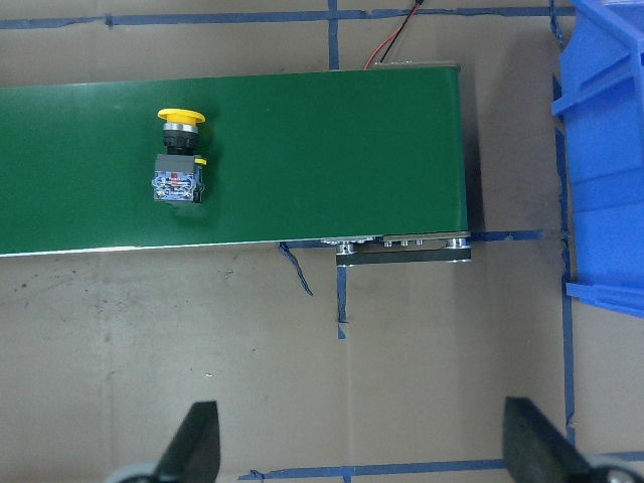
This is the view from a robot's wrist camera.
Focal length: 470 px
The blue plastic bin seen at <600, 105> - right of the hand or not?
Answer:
Yes
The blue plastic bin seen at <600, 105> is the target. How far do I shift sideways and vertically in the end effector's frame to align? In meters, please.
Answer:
Right: 0.238 m, up: 0.151 m
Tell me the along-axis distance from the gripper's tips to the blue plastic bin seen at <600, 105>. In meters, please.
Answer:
0.282 m
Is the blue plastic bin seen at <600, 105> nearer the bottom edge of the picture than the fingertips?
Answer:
No
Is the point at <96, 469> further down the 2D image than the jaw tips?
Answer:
Yes
